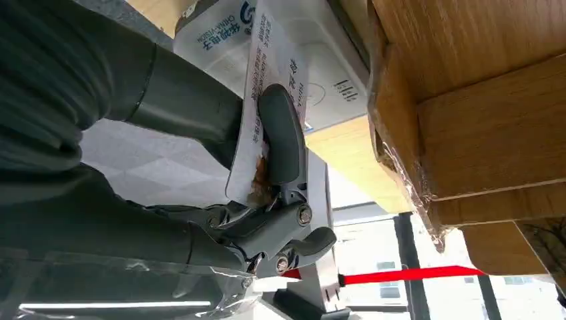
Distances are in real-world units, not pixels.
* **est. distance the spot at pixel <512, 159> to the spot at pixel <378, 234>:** 161.5in
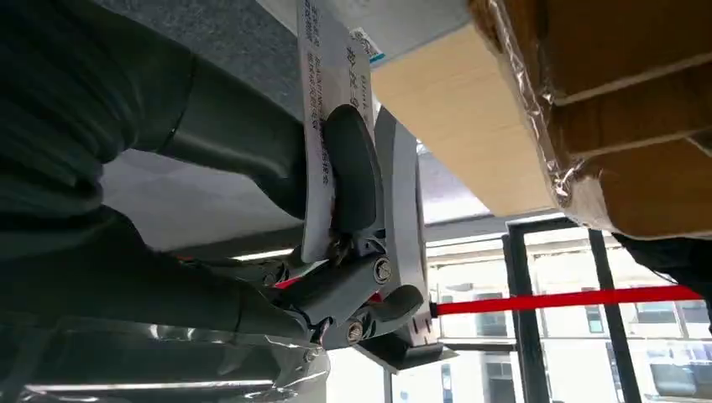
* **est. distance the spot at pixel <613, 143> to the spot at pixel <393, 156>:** 50.7in
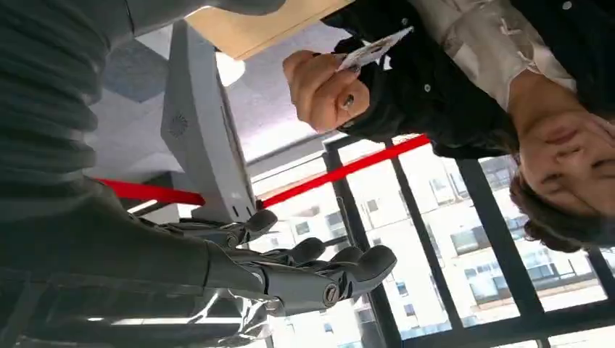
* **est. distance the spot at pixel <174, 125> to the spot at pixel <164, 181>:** 87.4in
